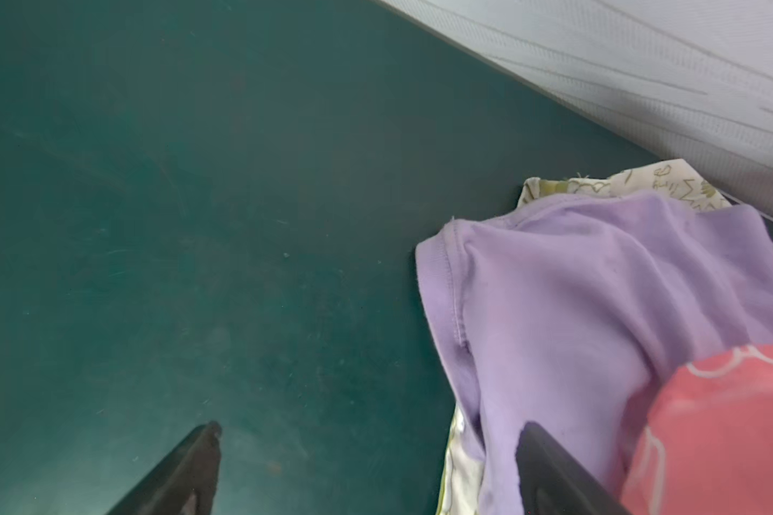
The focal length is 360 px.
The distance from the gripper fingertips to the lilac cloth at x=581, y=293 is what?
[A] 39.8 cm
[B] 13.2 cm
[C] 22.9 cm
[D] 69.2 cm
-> B
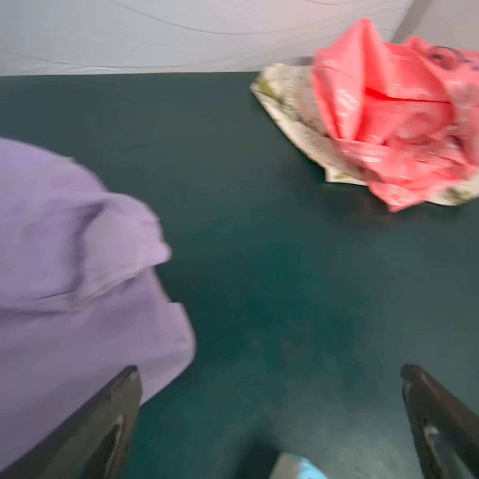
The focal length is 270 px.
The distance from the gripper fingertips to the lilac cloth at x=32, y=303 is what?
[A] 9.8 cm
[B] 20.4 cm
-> B
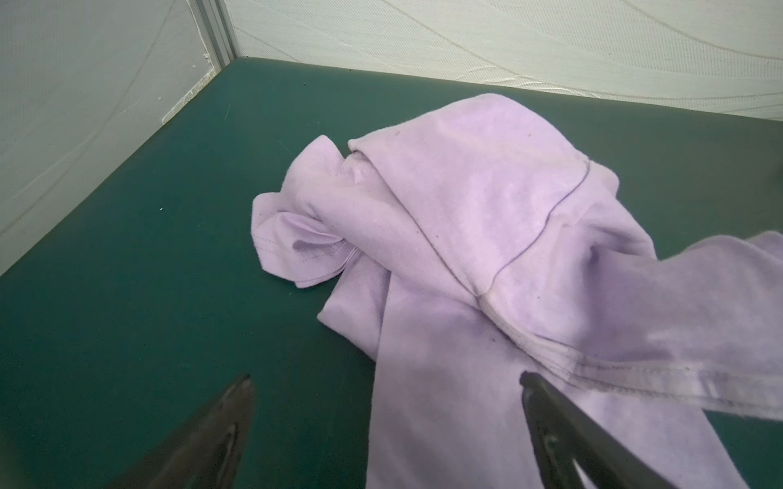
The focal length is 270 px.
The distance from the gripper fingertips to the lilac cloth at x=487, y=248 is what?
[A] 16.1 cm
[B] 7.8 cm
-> B
